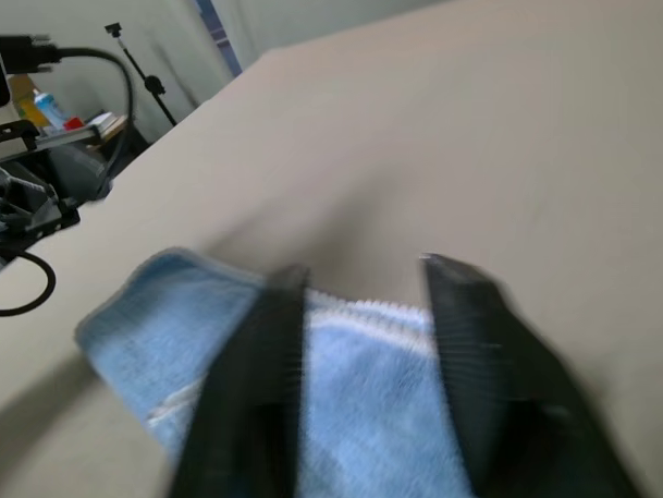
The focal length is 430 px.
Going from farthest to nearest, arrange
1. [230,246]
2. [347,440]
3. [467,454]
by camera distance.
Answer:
[230,246]
[347,440]
[467,454]

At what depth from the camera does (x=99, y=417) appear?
269 mm

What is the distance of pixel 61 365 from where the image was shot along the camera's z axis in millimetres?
332

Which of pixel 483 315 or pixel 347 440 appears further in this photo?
pixel 347 440

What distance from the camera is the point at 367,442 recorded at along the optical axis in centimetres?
17.9

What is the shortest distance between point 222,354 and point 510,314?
4.9 cm

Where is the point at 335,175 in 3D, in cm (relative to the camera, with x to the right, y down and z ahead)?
(0.4, -6.2, 36.8)

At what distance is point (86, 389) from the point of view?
297 mm

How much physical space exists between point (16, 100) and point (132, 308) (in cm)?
16.9

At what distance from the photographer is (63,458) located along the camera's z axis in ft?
0.843

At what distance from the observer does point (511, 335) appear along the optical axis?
7.0 cm

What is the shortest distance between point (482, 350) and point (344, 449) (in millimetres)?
134

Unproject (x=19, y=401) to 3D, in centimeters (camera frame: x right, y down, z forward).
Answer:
(-23.9, 11.7, 32.1)

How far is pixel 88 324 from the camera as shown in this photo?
0.355 meters

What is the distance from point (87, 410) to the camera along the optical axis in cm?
27.9

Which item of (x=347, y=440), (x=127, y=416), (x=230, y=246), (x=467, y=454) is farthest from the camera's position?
(x=230, y=246)

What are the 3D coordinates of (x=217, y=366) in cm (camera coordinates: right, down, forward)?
(-1.8, 1.9, 6.8)

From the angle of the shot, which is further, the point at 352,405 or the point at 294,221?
the point at 294,221

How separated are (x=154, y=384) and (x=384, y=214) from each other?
7.27 inches

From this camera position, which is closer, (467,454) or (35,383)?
(467,454)

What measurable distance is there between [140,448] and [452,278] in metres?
0.224

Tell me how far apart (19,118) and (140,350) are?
162 mm

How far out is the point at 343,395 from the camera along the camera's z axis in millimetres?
199
